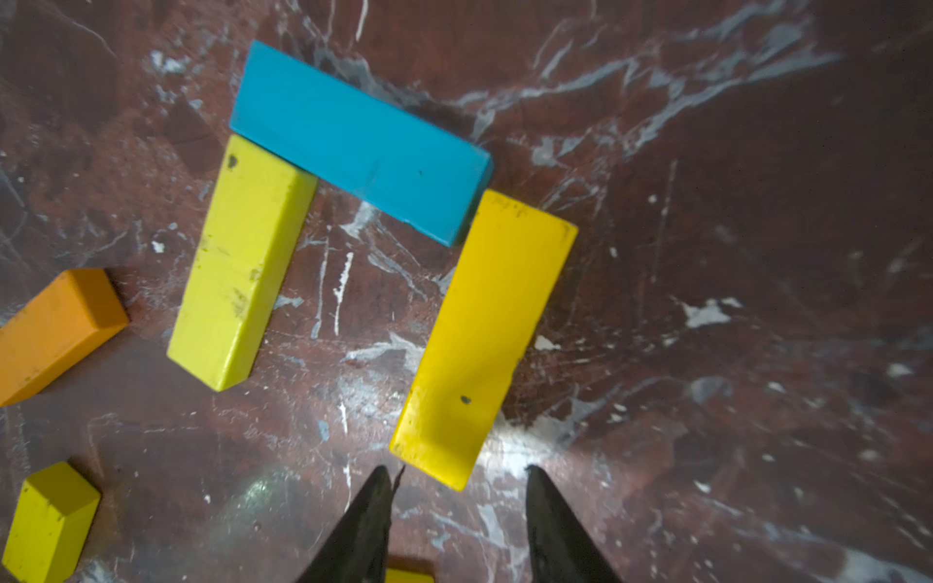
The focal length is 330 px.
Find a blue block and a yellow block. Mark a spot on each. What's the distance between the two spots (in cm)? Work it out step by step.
Blue block: pixel (361, 142), depth ≈ 10.6 cm
Yellow block: pixel (242, 262), depth ≈ 12.2 cm
Difference in the image plane ≈ 6.0 cm
Depth difference = 12.2 - 10.6 = 1.6 cm
Straight-line distance = √(difference in the image plane² + depth difference²) = √(6.0² + 1.6²) = 6.2 cm
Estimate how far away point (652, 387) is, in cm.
11.0
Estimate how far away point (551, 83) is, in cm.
10.5
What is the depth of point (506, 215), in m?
0.099
